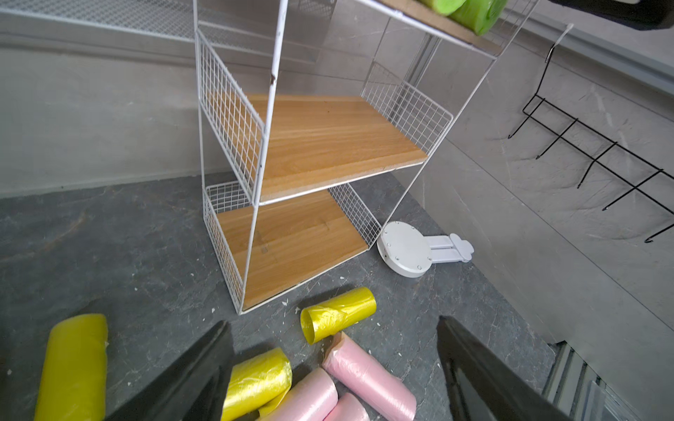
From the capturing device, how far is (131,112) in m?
0.418

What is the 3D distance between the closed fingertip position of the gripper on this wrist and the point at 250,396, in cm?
27.0

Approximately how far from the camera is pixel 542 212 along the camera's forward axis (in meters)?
0.564

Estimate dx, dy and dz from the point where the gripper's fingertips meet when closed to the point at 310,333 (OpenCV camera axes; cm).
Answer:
(-4.1, 14.7, 28.3)

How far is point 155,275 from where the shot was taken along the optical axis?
1.221ft

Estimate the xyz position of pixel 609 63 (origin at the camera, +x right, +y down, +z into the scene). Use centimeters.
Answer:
(49.4, -23.3, 42.4)

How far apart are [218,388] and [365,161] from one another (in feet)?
0.908

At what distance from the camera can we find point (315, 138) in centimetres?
32.3

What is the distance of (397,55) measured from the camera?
0.681 m

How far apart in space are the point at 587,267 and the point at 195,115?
0.892 metres

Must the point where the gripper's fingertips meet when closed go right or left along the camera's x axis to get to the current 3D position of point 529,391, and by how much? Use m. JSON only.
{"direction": "right", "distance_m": 0.046}

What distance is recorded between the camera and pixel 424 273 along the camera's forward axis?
51.5 centimetres

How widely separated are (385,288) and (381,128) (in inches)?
12.12

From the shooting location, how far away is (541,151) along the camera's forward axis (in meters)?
0.546

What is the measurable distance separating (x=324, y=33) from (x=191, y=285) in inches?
21.14

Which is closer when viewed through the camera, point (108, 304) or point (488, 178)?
point (108, 304)

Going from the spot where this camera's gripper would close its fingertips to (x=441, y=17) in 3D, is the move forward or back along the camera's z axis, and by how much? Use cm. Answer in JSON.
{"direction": "forward", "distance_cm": 10.9}

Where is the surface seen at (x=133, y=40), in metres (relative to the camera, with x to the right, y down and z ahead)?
(-0.311, -0.230, 0.360)

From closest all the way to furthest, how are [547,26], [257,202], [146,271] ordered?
1. [257,202]
2. [146,271]
3. [547,26]

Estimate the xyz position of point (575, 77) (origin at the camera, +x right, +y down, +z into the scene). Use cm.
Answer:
(48.9, -23.8, 47.9)

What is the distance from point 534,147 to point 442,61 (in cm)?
33.1

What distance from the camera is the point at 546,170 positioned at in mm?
545

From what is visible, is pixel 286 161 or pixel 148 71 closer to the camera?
pixel 286 161

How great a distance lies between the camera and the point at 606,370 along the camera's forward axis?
524 millimetres

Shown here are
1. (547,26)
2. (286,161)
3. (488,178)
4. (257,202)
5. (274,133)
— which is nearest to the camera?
(257,202)

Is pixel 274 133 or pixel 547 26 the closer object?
pixel 274 133

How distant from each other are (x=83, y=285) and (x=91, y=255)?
1.78 inches
